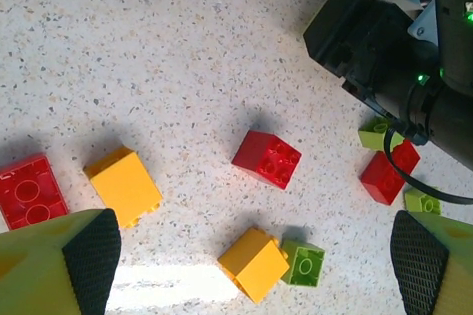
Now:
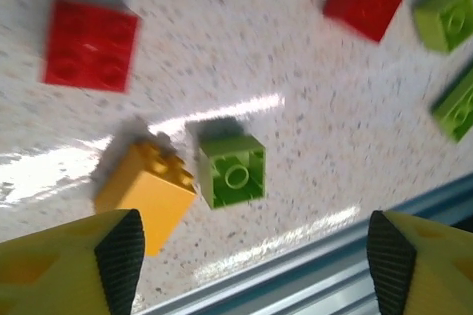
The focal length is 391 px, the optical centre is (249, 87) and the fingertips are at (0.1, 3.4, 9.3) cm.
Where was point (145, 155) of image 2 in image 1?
[263, 233]
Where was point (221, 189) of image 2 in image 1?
[296, 272]
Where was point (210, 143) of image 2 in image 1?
[290, 241]
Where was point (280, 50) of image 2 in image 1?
[335, 195]
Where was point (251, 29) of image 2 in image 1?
[324, 178]
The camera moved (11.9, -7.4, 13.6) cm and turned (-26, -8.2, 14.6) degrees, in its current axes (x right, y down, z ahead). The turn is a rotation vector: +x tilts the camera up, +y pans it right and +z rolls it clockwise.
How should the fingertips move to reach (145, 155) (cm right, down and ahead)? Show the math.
Same point in image 1: (263, 233)
Lens distortion: small
Corrected for the turn = (263, 233) rotated by (26, 8.2, -14.6) degrees = (331, 37)
Disparity in x = 331 - 145 = 186 px
Pixels from centre = 331 - 249 = 82 px
Depth = (focal length * move right - pixels from centre * move ahead) / disparity = (391 * 11.9 - 82 * 13.6) / 186 = (4652.9 - 1115.2) / 186 = 3537.7 / 186 = 19.0 cm
Right of the camera = (x - centre x) * depth / focal length = (145 - 249) * 19.0 / 391 = -5.1 cm
Down from the camera = (y - centre y) * depth / focal length = (155 - 87) * 19.0 / 391 = 3.3 cm
From the fingertips = (right, down, depth) - fingertips = (-5.1, 3.3, 19.0) - (0.1, 3.4, 9.3) = (-5.2, -0.1, 9.7) cm
Between the fingers? no
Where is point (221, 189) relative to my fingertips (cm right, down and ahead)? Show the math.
Same point in image 1: (296, 272)
Lens distortion: small
Corrected for the turn = (296, 272) rotated by (26, 8.2, -14.6) degrees = (369, 63)
Disparity in x = 369 - 221 = 148 px
Pixels from centre = 369 - 249 = 120 px
Depth = (focal length * move right - pixels from centre * move ahead) / disparity = (391 * 11.9 - 120 * 13.6) / 148 = (4652.9 - 1632) / 148 = 3020.9 / 148 = 20.4 cm
Right of the camera = (x - centre x) * depth / focal length = (221 - 249) * 20.4 / 391 = -1.5 cm
Down from the camera = (y - centre y) * depth / focal length = (189 - 87) * 20.4 / 391 = 5.3 cm
From the fingertips = (right, down, depth) - fingertips = (-1.5, 5.3, 20.4) - (0.1, 3.4, 9.3) = (-1.6, 1.9, 11.1) cm
Between the fingers? no
